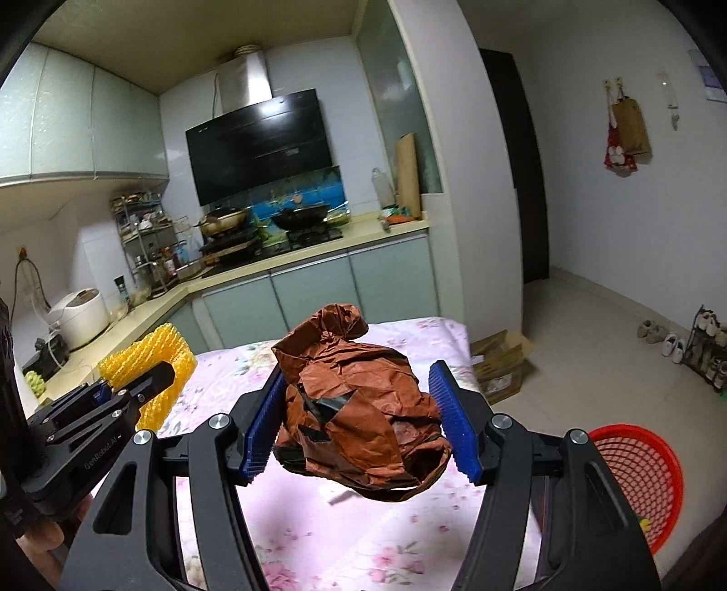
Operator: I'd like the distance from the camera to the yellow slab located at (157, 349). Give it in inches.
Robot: 6.5
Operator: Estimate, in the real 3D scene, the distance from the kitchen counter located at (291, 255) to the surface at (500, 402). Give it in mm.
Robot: 1154
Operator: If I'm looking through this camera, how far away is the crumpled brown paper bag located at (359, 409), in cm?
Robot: 8.7
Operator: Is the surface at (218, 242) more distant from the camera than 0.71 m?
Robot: Yes
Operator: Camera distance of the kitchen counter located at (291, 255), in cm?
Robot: 120.4
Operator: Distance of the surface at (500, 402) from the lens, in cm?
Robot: 109.8
